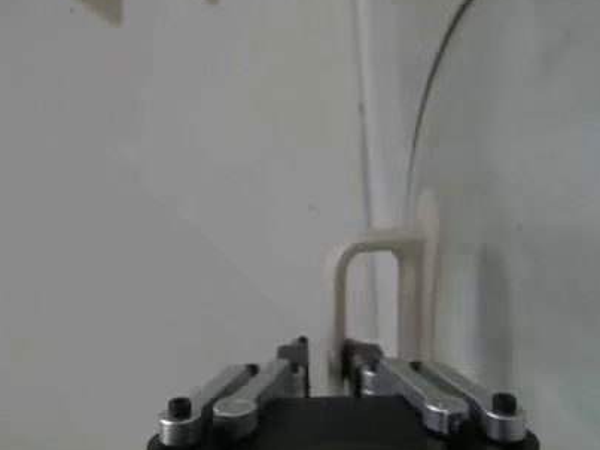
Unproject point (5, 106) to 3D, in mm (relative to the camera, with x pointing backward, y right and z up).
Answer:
(-554, -335, 134)

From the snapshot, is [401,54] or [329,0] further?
[329,0]

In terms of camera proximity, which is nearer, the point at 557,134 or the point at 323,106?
the point at 557,134

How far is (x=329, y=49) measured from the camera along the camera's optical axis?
559 millimetres

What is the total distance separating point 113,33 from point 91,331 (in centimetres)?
34.8

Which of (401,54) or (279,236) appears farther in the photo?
(279,236)

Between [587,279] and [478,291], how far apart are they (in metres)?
0.093

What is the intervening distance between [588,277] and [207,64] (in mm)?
489

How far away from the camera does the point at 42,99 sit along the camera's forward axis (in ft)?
1.823

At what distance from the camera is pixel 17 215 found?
568mm

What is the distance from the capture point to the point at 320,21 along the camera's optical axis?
0.556 m

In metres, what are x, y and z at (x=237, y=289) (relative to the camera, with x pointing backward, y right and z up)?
(-0.587, -0.075, -0.078)

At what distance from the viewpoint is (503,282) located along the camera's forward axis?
0.725ft

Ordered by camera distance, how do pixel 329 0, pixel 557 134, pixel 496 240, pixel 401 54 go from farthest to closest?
pixel 329 0, pixel 401 54, pixel 496 240, pixel 557 134

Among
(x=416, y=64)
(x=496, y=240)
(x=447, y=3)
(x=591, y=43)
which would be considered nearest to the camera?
(x=591, y=43)

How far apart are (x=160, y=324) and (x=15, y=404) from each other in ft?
0.684

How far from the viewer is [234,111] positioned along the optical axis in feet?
1.852

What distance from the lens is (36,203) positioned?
56.8 cm

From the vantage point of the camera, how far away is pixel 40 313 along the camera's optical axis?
0.583m

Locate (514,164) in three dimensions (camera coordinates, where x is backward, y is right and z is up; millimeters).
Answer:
(-202, 89, 25)

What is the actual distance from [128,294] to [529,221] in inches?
19.58

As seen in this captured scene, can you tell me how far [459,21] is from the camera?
0.786 feet

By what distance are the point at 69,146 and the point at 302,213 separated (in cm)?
28.0
